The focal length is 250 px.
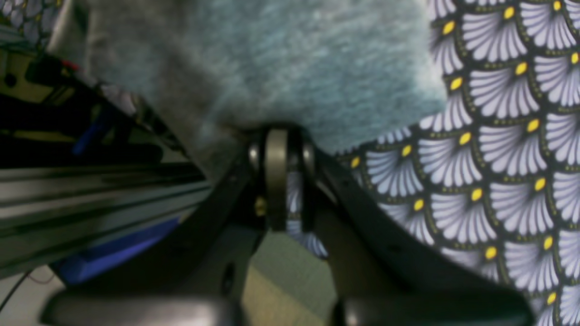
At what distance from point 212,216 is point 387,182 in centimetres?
9.3

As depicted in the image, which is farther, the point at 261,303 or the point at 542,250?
the point at 261,303

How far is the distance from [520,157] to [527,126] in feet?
0.05

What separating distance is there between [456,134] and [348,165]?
0.05 m

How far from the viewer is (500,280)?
119 millimetres

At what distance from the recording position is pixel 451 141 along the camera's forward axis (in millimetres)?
121

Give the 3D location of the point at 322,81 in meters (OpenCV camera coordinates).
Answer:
(0.014, -0.036, 0.110)

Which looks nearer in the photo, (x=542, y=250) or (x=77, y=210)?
(x=542, y=250)

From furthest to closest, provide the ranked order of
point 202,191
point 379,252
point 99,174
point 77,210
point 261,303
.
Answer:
1. point 261,303
2. point 202,191
3. point 99,174
4. point 77,210
5. point 379,252

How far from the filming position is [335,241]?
8.3cm

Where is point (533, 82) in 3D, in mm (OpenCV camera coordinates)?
(110, -37, 111)

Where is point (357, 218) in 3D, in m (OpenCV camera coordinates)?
(0.018, 0.015, 0.067)

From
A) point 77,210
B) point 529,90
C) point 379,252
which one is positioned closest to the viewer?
point 379,252

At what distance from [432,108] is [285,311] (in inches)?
39.89

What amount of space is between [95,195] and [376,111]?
0.25 meters

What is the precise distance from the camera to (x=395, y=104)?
0.12m

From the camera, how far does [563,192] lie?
11.1cm

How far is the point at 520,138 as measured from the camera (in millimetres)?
114

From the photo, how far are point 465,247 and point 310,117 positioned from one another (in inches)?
3.91

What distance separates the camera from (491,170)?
0.385ft

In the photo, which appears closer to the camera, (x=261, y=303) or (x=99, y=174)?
(x=99, y=174)

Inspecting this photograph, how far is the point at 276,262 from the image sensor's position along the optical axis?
36.68 inches

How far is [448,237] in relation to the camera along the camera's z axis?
0.402 ft
